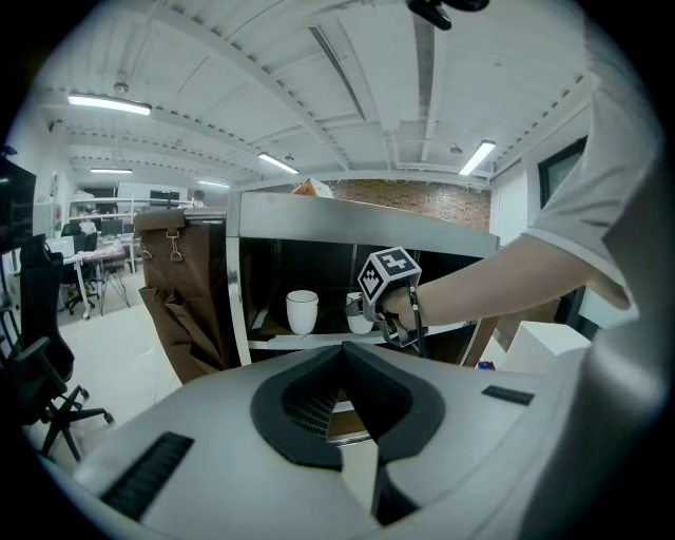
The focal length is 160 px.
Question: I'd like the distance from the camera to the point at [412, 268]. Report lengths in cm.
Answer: The camera is 23.9 cm from the point at [412, 268].

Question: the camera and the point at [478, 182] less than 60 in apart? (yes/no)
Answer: no

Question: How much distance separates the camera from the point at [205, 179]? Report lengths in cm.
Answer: Roughly 340.7 cm.

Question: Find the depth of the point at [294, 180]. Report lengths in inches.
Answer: Approximately 155.1 in.

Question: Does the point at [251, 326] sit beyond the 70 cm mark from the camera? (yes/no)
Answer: no

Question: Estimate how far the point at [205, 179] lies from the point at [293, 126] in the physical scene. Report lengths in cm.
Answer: The distance is about 336.3 cm.

